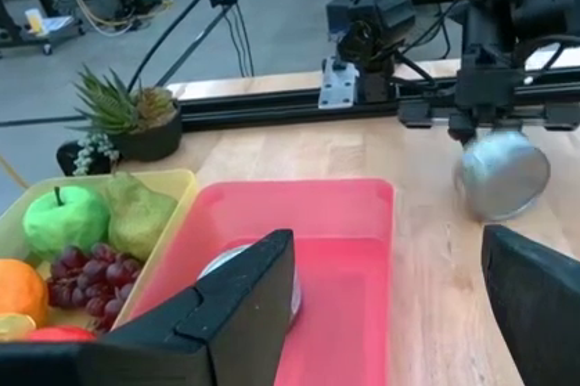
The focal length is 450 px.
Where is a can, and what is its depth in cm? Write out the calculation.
Position in the image: (504, 173)
Opposite edges: (462, 206), (533, 144)
Size in the image = sqrt((533 - 462)^2 + (206 - 144)^2) = 94 px
True size ≈ 8.9 cm
Depth = focal length * true size / size in the image = 450 * 8.9 / 94 = 42.6 cm
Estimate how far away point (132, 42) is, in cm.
377.1
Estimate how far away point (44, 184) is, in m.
0.465
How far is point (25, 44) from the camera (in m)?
3.744
